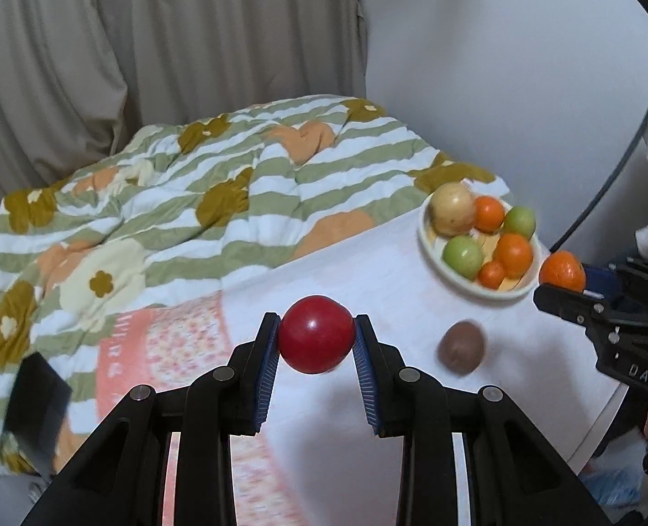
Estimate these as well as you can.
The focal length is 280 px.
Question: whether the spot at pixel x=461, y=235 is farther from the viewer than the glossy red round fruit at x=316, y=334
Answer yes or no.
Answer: yes

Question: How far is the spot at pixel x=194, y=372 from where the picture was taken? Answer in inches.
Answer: 10.7 in

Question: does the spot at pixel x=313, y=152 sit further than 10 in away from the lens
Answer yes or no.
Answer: yes

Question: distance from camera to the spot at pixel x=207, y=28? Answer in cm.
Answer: 79.1 cm

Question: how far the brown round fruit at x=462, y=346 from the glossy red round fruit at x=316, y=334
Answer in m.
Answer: 0.214 m

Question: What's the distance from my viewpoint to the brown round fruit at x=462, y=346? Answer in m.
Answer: 0.251 m

